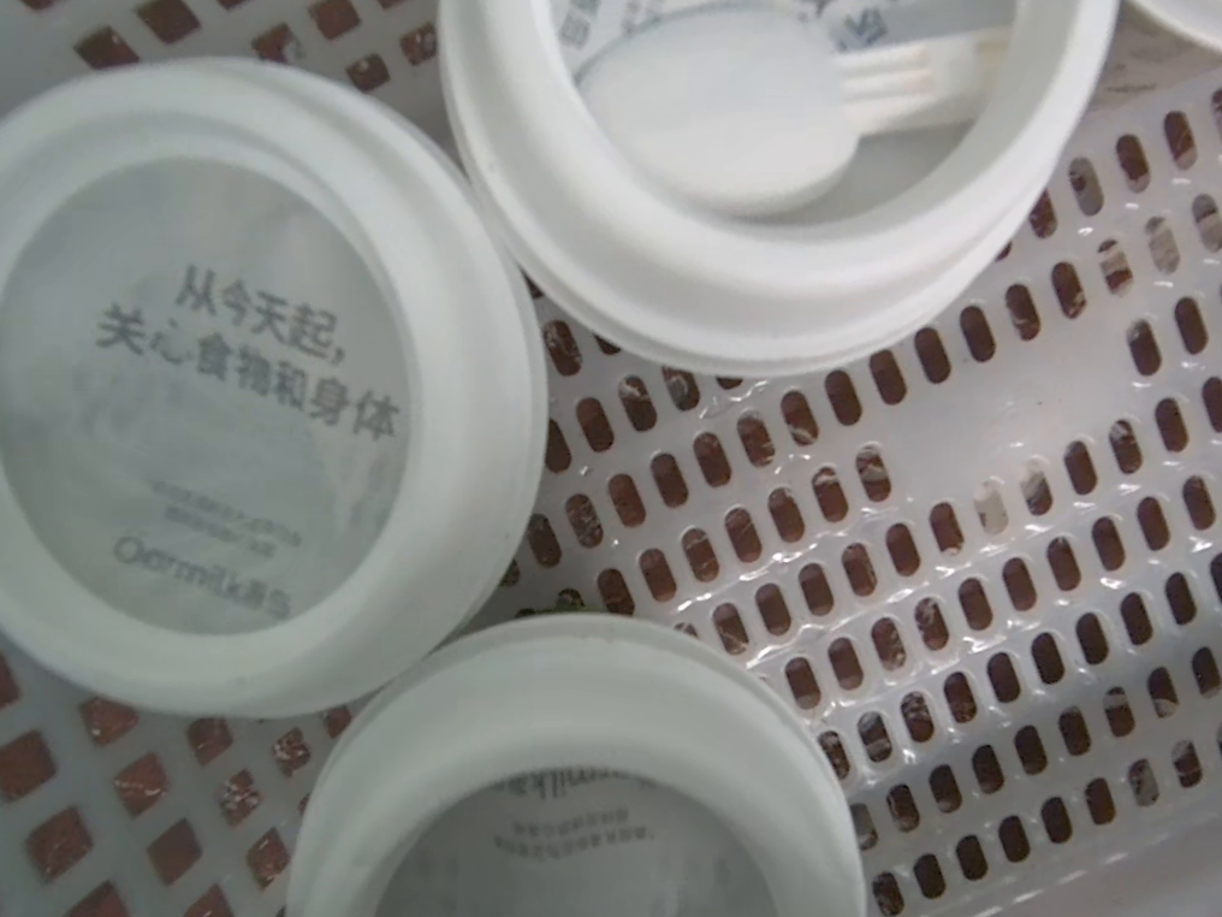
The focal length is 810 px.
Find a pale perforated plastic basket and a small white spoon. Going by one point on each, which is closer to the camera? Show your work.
Pale perforated plastic basket: at (1217, 577), depth ≈ 16.4 cm
Small white spoon: at (729, 100), depth ≈ 8.6 cm
Comparison: 8.6 < 16.4
Closer to the camera: small white spoon
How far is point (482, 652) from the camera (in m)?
0.093
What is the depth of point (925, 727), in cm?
17.1
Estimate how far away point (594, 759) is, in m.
0.087
